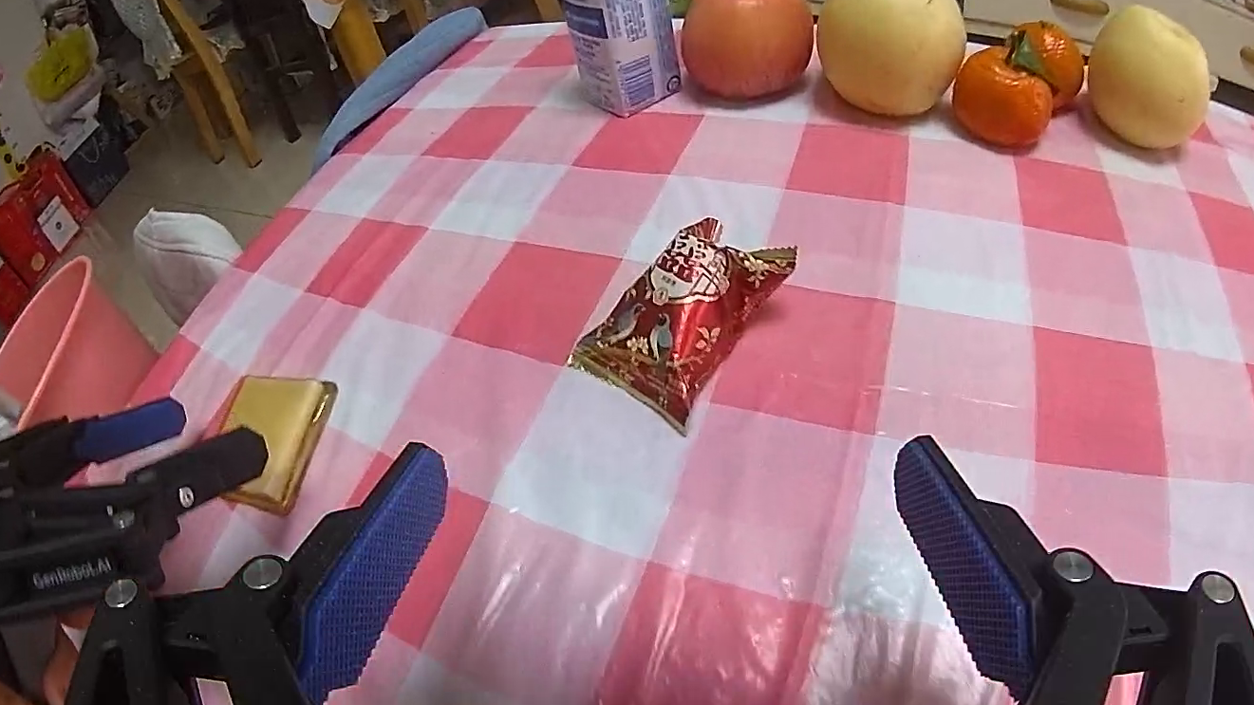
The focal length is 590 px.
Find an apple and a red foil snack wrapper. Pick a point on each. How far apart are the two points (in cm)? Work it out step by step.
Apple: at (747, 29), depth ≈ 27.9 cm
Red foil snack wrapper: at (679, 321), depth ≈ 18.6 cm
Difference across the image ≈ 14.8 cm
Depth difference = 27.9 - 18.6 = 9.3 cm
Straight-line distance = √(difference across the image² + depth difference²) = √(14.8² + 9.3²) = 17.5 cm
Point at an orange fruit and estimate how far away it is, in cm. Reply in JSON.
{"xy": [1001, 102], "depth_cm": 24.3}
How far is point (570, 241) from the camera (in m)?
0.256
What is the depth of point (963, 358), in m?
0.187
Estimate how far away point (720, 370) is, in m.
0.199
